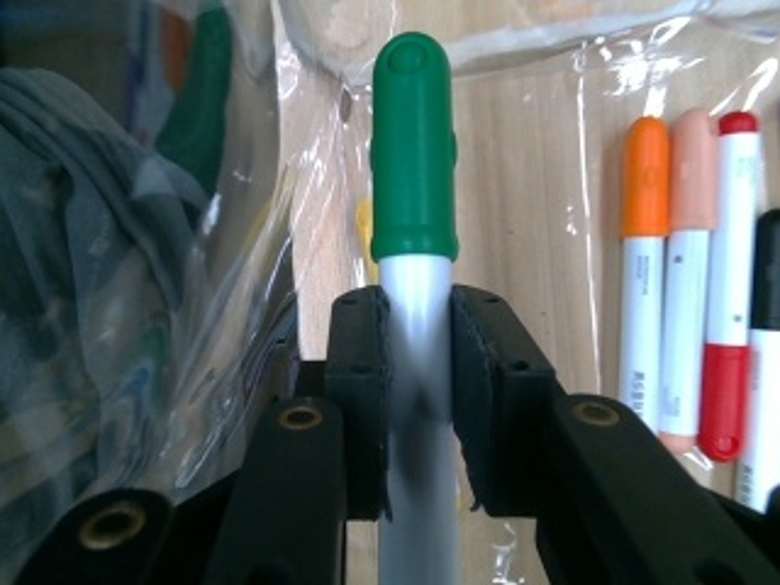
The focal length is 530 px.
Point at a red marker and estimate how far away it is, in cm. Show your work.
Location: (727, 354)
Edges: (720, 461), (743, 114)
Apparent span = sqrt((743 - 720)^2 + (461 - 114)^2) = 348 px
Real span: about 13.5 cm
Depth = focal length * real span / apparent span = 530 * 13.5 / 348 = 20.6 cm
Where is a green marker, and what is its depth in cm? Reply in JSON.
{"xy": [410, 140], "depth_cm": 12.2}
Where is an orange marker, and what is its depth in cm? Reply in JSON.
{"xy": [644, 191], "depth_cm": 20.3}
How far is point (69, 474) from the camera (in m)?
0.237
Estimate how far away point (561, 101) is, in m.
0.218
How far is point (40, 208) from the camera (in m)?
0.247
